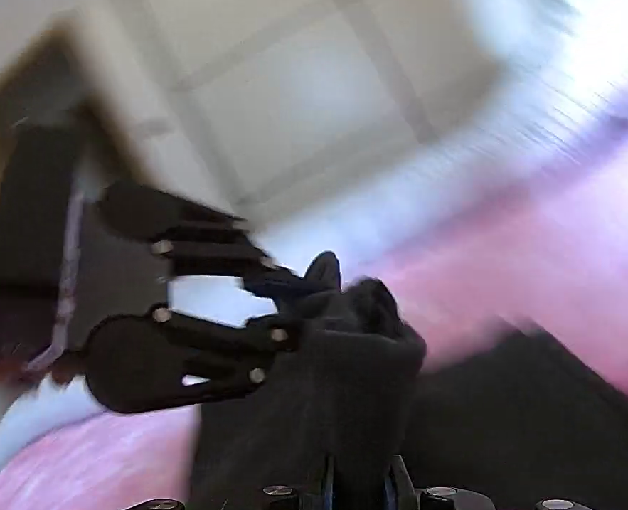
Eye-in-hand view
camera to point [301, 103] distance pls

It's 223.1 cm away.

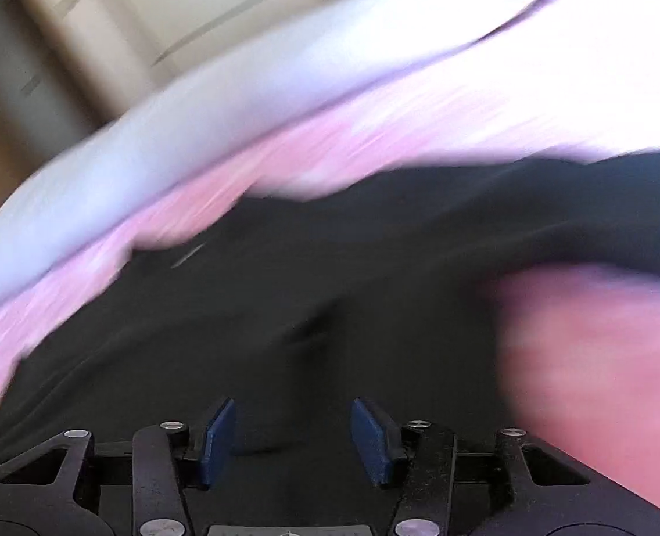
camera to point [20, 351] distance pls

It's 45.8 cm away.

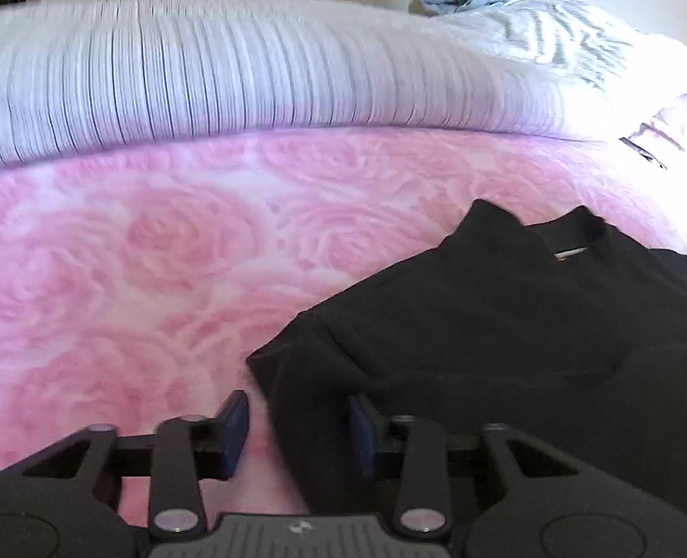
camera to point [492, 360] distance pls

It's 21.2 cm away.

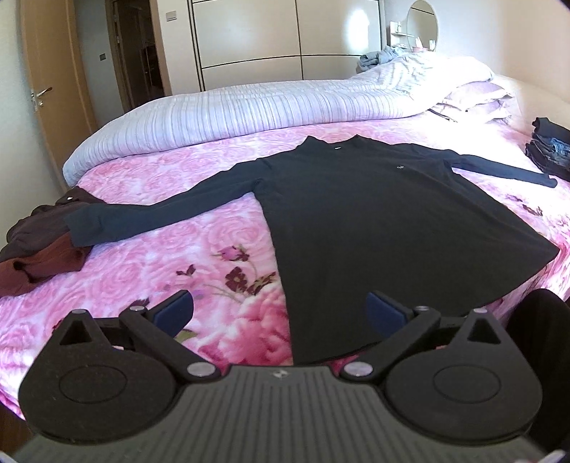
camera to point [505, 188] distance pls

It's 48.9 cm away.

